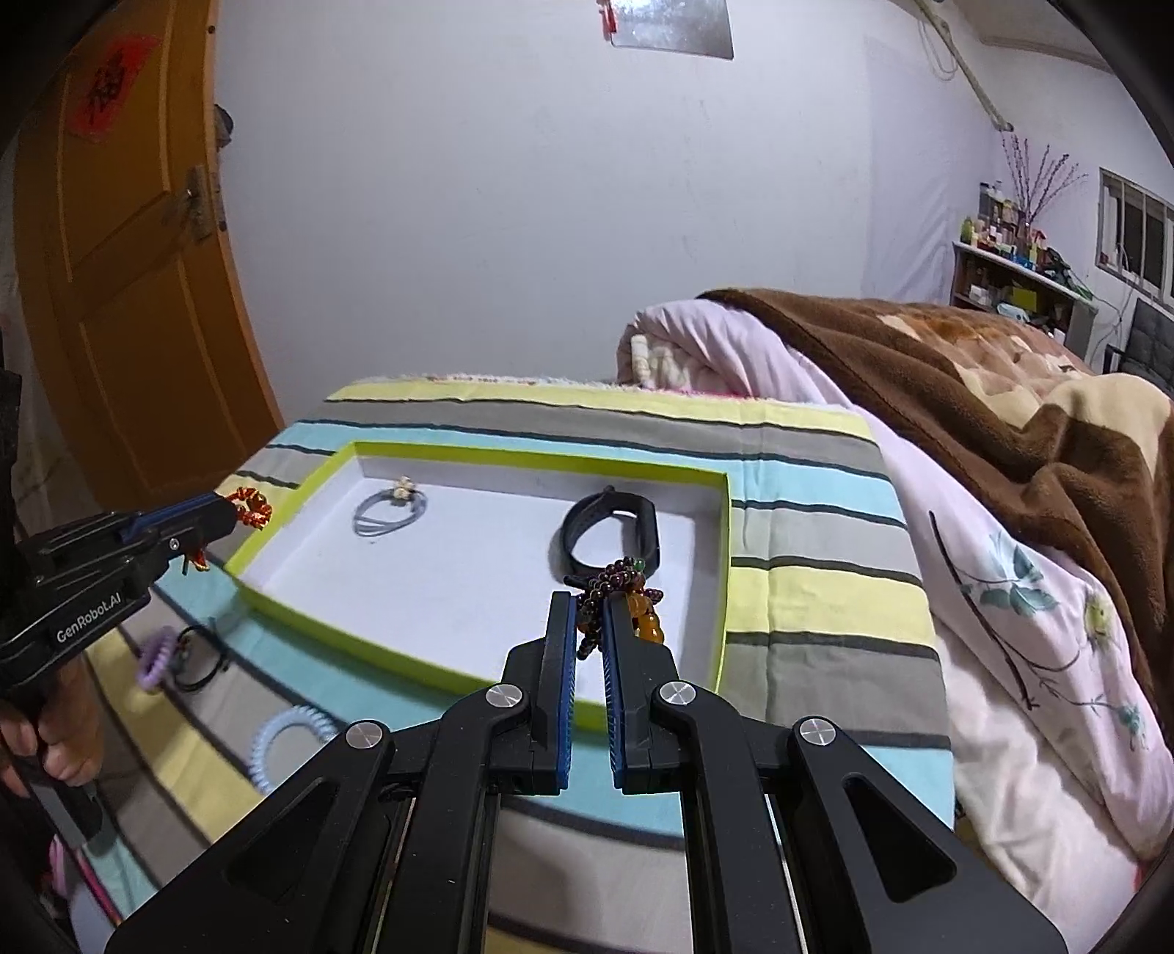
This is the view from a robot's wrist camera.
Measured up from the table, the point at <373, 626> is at 0.0 cm.
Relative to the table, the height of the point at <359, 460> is 1.5 cm.
